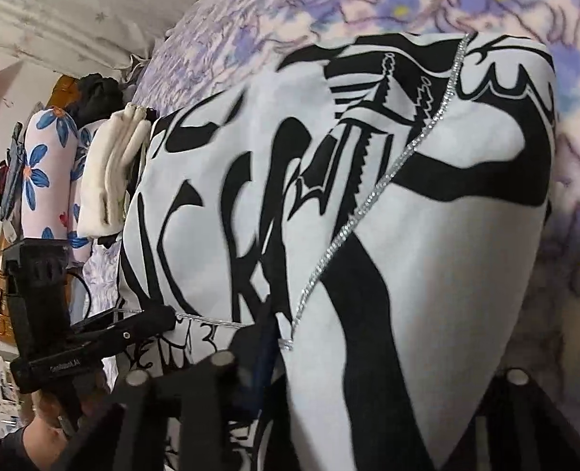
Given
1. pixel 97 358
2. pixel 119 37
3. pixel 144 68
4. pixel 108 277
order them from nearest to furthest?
pixel 97 358 → pixel 108 277 → pixel 119 37 → pixel 144 68

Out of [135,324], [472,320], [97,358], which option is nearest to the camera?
[472,320]

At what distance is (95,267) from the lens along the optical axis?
2.595ft

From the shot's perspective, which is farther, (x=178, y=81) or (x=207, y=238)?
(x=178, y=81)

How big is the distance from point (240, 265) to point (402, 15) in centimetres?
21.5

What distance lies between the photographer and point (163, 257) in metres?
0.192

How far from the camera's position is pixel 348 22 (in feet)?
0.674

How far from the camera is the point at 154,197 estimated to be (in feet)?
0.657

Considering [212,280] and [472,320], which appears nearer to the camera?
[472,320]

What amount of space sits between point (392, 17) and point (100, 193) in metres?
0.574

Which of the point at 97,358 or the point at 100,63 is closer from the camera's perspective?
the point at 97,358

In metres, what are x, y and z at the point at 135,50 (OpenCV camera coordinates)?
(-0.819, -0.914, 1.117)

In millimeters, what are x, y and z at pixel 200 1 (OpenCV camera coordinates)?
(-428, -1001, 928)

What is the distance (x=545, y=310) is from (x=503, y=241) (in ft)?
0.210

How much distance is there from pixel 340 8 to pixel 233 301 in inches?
10.65

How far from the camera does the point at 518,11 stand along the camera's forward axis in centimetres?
9.7

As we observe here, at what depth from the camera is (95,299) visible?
27.74 inches

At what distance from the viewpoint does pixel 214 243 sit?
0.565ft

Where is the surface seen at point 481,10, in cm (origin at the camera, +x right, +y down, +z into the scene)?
(12.0, -14.8, 11.7)

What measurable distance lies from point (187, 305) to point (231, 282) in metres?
0.047

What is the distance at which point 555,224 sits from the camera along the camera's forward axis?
0.276 feet

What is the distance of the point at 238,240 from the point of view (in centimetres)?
16.2

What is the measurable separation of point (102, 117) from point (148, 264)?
4.114 feet
